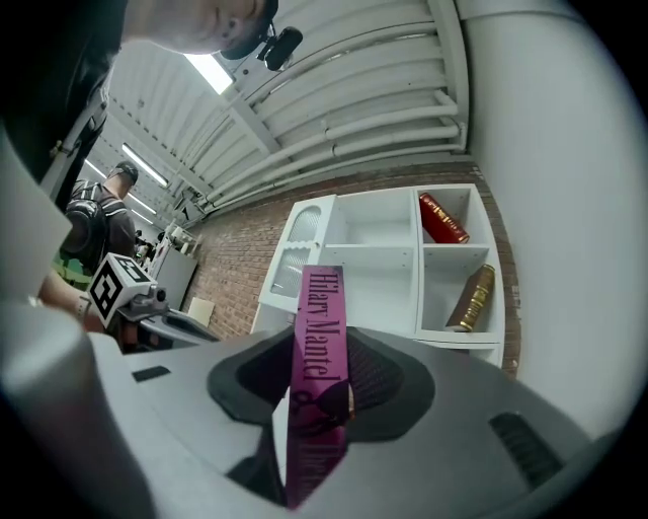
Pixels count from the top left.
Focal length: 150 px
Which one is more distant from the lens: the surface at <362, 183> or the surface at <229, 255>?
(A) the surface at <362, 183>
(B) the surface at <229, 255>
B

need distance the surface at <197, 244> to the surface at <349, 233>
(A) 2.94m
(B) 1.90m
A

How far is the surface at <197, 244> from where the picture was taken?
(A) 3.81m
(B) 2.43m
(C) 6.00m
B

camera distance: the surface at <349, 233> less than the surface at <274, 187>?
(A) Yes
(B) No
A

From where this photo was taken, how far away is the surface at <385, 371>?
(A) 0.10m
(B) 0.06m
B

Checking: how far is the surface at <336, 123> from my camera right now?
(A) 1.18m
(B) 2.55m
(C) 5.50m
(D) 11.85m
A

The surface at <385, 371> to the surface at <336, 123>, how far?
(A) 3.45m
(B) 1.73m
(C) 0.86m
B

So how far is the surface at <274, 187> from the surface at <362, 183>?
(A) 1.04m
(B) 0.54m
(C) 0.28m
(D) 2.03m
A

